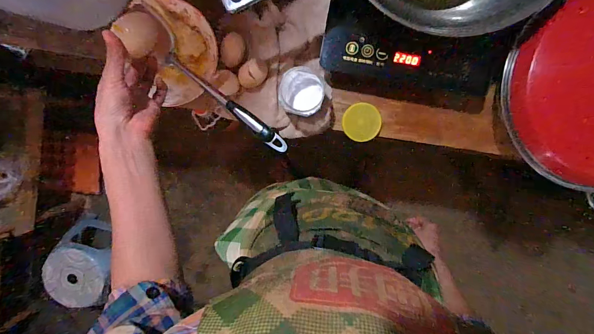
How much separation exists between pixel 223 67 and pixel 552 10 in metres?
0.502

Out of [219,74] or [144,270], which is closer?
[144,270]

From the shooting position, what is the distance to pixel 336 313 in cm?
21.3

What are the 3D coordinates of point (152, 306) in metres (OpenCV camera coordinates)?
(-0.148, 0.143, 0.314)

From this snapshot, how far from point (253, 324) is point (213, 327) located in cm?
2.9

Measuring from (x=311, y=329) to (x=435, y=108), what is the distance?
0.479 metres

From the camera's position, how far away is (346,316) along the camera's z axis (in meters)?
0.211

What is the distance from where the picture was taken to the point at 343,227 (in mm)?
416

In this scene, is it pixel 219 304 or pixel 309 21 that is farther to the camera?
pixel 309 21

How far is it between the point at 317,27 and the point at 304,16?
2.9 centimetres

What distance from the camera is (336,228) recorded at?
1.356 ft

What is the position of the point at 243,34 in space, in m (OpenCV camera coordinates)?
(-0.092, -0.229, 0.528)

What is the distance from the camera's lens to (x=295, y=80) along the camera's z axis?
1.688 feet

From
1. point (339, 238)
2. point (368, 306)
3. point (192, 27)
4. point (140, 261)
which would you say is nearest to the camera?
point (368, 306)

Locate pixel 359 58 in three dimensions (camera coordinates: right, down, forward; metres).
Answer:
(0.102, -0.178, 0.502)

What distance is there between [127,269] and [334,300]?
0.835ft

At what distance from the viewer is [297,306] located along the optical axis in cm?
21.7

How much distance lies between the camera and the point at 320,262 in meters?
0.287

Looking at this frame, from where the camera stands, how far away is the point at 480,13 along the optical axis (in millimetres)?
472

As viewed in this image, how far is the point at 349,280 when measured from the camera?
0.249 meters

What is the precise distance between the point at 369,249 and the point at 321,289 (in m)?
0.183

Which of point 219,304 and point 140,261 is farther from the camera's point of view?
point 140,261

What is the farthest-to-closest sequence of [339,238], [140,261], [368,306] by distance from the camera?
[339,238] > [140,261] > [368,306]
